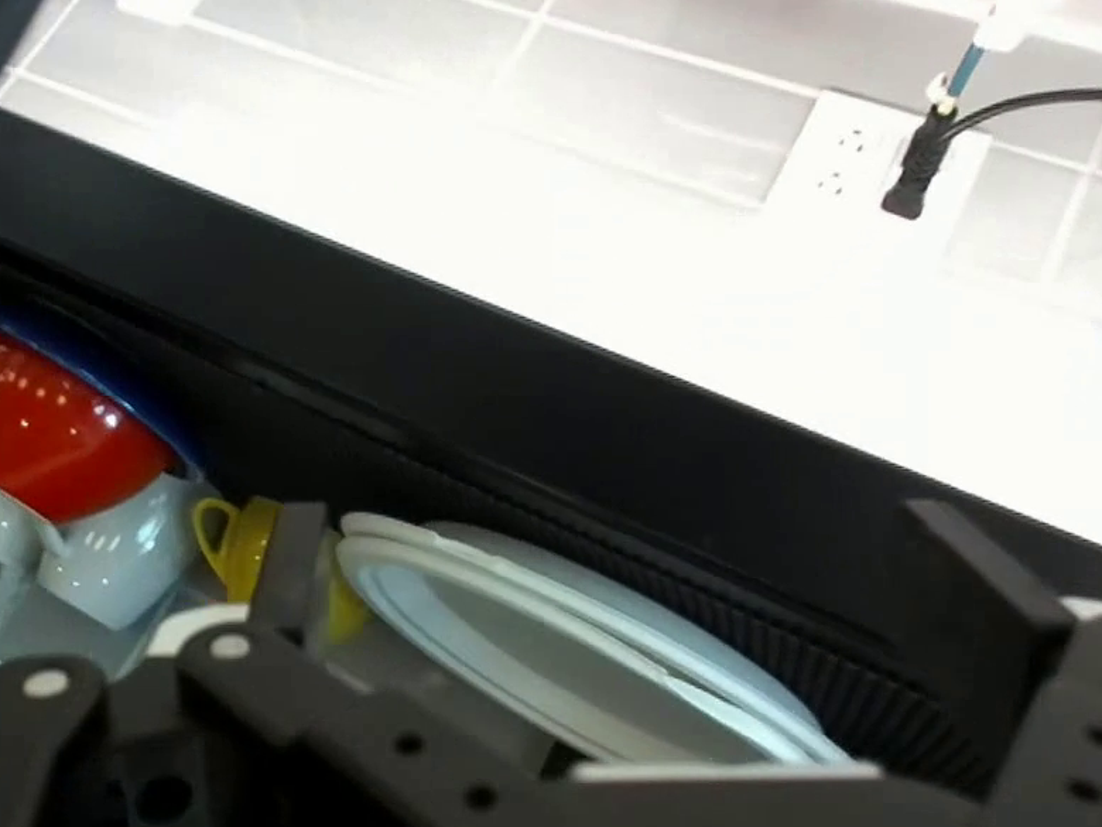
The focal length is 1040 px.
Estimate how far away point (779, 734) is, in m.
0.305
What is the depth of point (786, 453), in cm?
28.4
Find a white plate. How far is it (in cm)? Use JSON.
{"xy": [561, 673], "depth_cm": 35.7}
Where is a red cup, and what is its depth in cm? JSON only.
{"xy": [60, 447], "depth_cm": 41.7}
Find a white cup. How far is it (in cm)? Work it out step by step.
Position in the image: (116, 553)
Edge pixels: (45, 588), (193, 532)
Span in pixels = sqrt((193 - 45)^2 + (588 - 532)^2) = 158 px
Physical span ≈ 8.7 cm
Depth = focal length * physical span / span in pixels = 1040 * 8.7 / 158 = 57.3 cm
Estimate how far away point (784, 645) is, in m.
0.295
